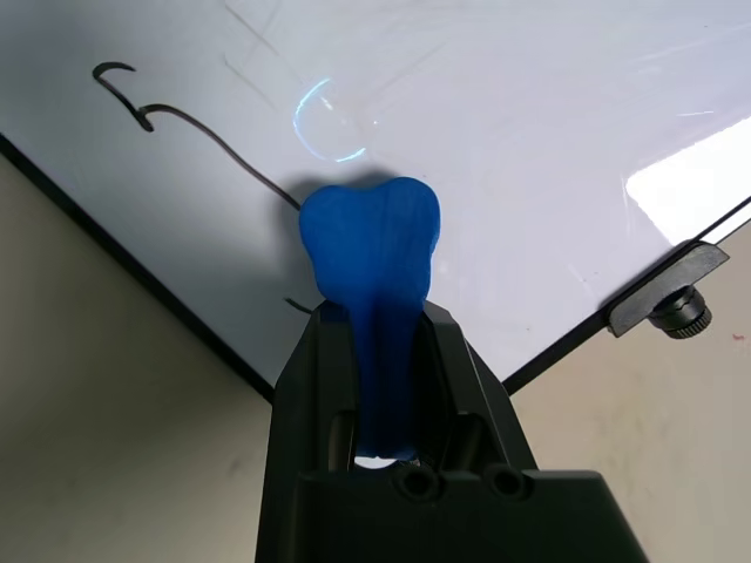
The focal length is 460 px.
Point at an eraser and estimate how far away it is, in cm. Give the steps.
Pixel: (370, 251)
Opposite edges: (369, 187), (369, 455)
Span in pixels = 455 - 187 = 268 px
Actual span ≈ 7.0 cm
Distance from the camera = focal length * actual span / span in pixels = 460 * 7.0 / 268 = 12.0 cm
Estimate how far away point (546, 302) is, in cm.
14.3
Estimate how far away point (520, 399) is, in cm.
19.1
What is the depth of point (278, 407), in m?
0.089
